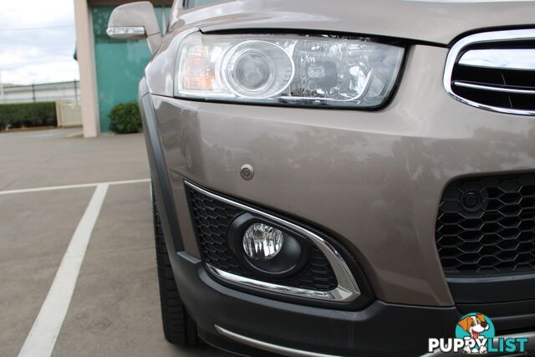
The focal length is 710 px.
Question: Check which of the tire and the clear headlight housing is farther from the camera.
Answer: The tire is further.

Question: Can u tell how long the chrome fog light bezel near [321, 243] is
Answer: I'd guess 48cm.

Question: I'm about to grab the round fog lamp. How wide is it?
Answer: Around 9cm across.

